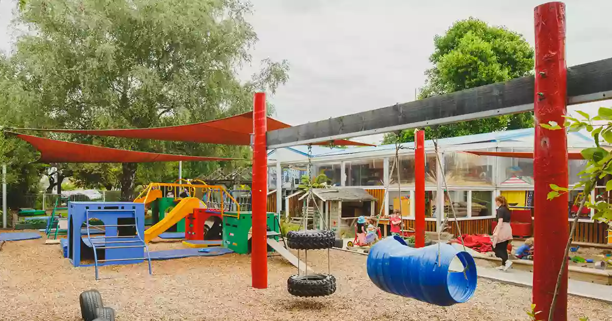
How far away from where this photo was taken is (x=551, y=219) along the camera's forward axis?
2.55 m

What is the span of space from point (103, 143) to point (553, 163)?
42.7 feet

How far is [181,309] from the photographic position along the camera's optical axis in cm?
510

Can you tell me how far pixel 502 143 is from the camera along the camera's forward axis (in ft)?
35.4

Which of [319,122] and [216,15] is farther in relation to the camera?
[216,15]

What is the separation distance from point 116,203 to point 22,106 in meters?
6.43

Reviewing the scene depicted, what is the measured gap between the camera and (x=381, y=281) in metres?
3.48

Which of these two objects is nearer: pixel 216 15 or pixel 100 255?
pixel 100 255

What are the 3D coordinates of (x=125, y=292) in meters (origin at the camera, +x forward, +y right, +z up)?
(5.88, -2.19, -1.61)

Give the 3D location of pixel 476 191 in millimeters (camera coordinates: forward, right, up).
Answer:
(11579, 4085, -747)

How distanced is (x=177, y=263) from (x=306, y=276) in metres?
3.83

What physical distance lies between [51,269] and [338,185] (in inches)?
336

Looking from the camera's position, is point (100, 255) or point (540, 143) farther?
point (100, 255)

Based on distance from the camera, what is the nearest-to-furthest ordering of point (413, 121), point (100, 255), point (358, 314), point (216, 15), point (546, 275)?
point (546, 275) → point (413, 121) → point (358, 314) → point (100, 255) → point (216, 15)

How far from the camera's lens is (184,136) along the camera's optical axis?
27.6ft

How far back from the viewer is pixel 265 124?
6009 millimetres

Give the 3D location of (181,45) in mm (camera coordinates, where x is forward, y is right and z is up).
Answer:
(13619, -3509, 3240)

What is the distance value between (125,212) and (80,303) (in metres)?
4.14

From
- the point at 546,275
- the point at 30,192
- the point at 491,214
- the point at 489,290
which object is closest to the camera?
the point at 546,275

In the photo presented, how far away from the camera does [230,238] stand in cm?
974

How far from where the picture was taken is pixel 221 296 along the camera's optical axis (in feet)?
18.8

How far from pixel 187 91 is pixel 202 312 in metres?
9.39

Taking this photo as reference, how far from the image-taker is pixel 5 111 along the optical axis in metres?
13.1
